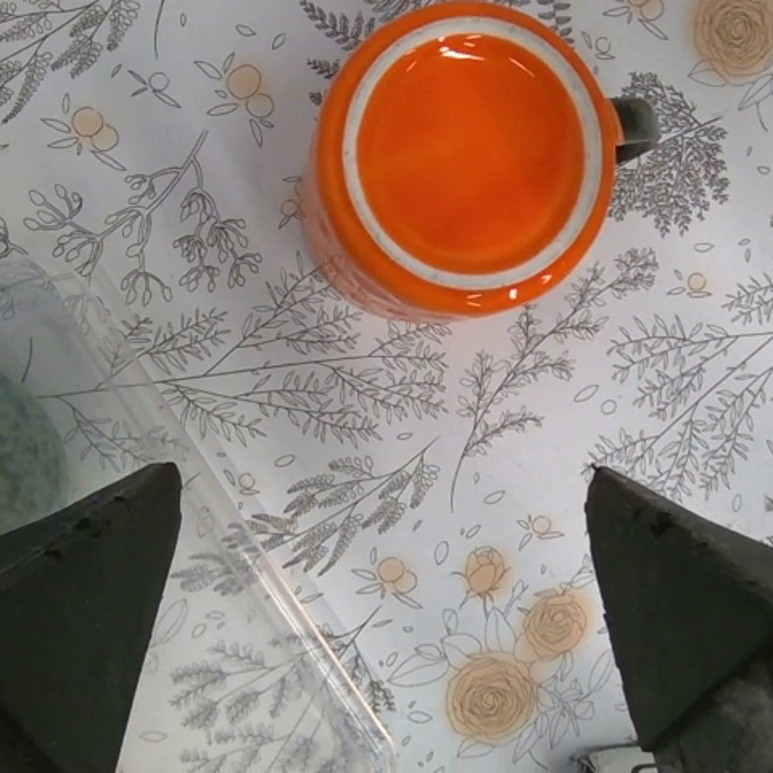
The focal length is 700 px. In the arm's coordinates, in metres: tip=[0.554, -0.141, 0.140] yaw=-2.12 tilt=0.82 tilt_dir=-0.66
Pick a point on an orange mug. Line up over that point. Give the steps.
Orange mug: pixel (472, 140)
Going straight down, the gripper lands at: (343, 425)
Error right in the image ~ 0.028 m
Error up in the image ~ 0.084 m
Image right, in the arm's axes = (cos(yaw), sin(yaw)) = (cos(-2.12), sin(-2.12)) = (-0.522, -0.853)
Image up, in the arm's axes = (-sin(yaw), cos(yaw)) = (0.853, -0.522)
Move = error right * image right + error up * image up = 0.028 * (-0.522, -0.853) + 0.084 * (0.853, -0.522) = (0.057, -0.068) m
New position = tip + move = (0.554, -0.141) + (0.057, -0.068) = (0.611, -0.209) m
Distance to move = sqrt(0.057**2 + (-0.068)**2) = 0.089 m
Lined up already (within 0.02 m)? 0.089 >= 0.02, so no
